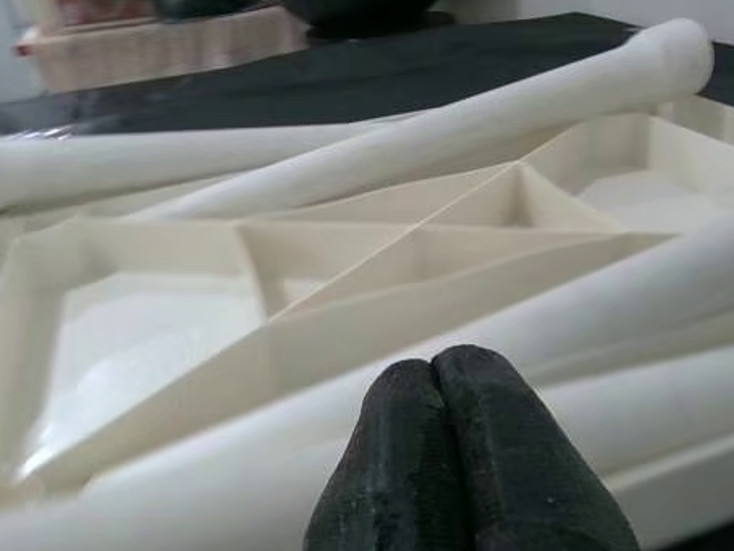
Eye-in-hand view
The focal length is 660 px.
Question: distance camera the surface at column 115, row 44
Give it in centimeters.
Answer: approximately 122.4cm

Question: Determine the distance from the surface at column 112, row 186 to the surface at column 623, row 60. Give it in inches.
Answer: approximately 12.1in

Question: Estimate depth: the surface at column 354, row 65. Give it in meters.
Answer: approximately 0.742m

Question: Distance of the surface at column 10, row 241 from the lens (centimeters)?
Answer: approximately 34.9cm

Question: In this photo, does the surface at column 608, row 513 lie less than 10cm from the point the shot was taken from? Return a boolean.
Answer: true

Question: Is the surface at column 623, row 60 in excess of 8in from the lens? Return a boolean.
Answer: true

